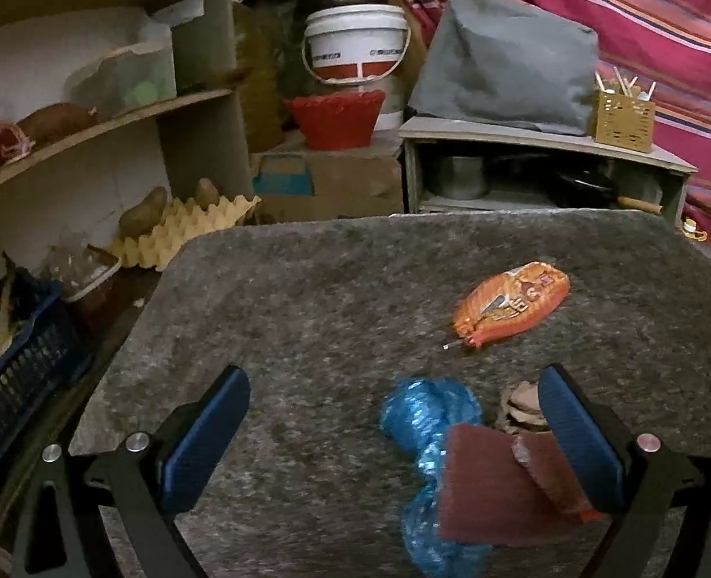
[request] how far is point (118, 112) from point (643, 408) in real life
[reply] Straight-line distance, point (643, 408) to point (118, 112): 31.4 in.
[request] How much distance separates the camera from point (118, 112)?
[reply] The z-distance from the camera to point (118, 112) is 18.3 in.
[request] Estimate the distance between the camera and point (643, 408).
[reply] Point (643, 408) appears at a camera distance of 7.2 in.
[request] Which sits further from the lens, point (355, 356) or point (257, 480)?
[reply] Of point (257, 480) and point (355, 356), the one farther from the camera is point (355, 356).
[request] Please estimate how far point (489, 349) lies from point (257, 480).
[reply] A straight line from point (489, 349) to point (257, 480) would be 7.7 in long.
[request] How far away from the viewer does point (352, 179) sit?
[reply] The distance between the camera and point (352, 179) comes out to 28.2 in.
